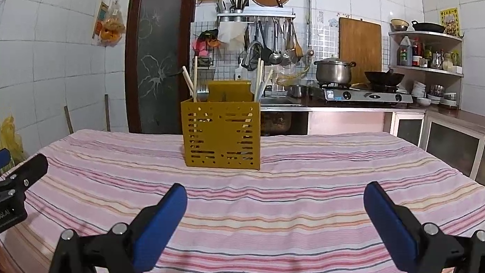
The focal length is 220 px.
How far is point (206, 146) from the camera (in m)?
0.399
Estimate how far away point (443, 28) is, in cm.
134.5
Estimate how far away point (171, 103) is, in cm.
166.1
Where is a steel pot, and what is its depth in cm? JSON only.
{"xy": [330, 69], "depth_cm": 133.3}
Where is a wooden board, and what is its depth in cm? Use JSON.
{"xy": [360, 38], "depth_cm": 168.4}
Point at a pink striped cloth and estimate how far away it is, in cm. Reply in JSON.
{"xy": [276, 254], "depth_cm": 19.4}
